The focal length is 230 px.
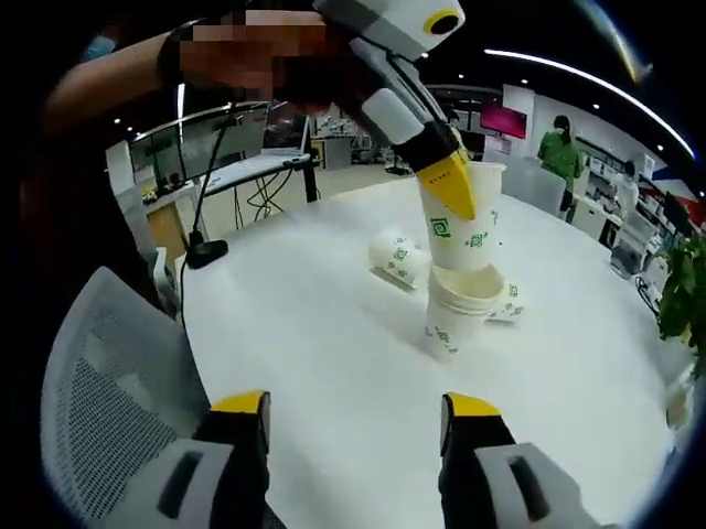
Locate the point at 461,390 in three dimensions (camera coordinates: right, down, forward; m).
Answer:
(0.116, 0.115, 0.210)

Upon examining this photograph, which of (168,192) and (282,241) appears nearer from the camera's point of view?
(282,241)

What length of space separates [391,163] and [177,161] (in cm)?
489.5

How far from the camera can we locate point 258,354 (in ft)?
0.840

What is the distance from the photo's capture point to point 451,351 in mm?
226

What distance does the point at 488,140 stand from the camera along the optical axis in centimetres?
210.7

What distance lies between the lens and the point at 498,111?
1.775m

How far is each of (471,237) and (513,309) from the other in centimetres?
16.8

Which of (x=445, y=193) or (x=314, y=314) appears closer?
(x=445, y=193)

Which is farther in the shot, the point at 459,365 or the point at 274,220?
the point at 274,220

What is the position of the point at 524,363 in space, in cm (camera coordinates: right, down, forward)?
(21.7, 10.2, 22.2)

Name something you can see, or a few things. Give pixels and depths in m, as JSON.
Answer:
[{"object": "white table", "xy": [320, 342], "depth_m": 0.272}, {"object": "upright paper cup", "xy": [455, 314], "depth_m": 0.185}, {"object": "black stand", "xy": [203, 248], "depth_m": 0.435}]

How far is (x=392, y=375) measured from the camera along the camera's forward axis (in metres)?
0.234

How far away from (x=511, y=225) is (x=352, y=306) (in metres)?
0.568

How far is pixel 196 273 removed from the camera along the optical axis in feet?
1.300

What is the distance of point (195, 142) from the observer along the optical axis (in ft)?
12.011

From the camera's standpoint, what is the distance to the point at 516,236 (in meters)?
0.500

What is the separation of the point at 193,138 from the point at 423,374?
6.026 metres
